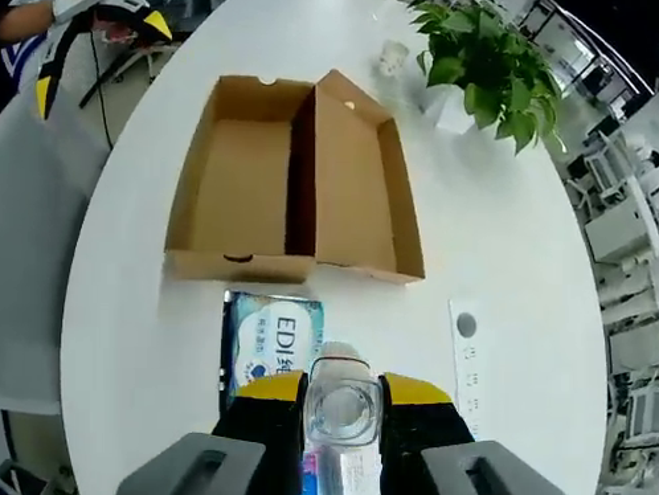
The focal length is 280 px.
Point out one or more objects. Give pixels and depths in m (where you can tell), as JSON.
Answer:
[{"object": "clear bottle", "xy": [343, 406]}, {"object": "cardboard shoe box", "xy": [297, 175]}, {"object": "plant", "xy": [488, 62], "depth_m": 0.362}, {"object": "soft pack", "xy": [270, 334], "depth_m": 0.257}, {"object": "white round table", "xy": [502, 248], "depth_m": 0.474}]

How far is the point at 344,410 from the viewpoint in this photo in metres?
0.086

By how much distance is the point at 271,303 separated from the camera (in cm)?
27.4

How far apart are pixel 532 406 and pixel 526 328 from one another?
0.522 ft

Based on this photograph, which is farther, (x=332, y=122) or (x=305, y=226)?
(x=332, y=122)

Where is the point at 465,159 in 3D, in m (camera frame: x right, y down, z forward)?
(0.299, -0.196, 0.547)

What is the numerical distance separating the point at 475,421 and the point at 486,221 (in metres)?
0.370

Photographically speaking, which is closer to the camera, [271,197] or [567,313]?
[271,197]

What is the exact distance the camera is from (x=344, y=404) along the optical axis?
0.285 feet

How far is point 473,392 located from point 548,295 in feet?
1.011

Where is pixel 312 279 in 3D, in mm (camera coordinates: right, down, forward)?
(-21, 42, 358)

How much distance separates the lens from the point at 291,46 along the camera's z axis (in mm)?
565

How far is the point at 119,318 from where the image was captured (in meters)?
0.270

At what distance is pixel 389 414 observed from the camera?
7.8 cm

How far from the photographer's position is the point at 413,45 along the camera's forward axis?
0.760 metres

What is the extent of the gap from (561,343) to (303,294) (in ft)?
1.857

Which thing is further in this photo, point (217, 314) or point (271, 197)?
point (271, 197)

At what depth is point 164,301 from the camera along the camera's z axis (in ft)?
0.976
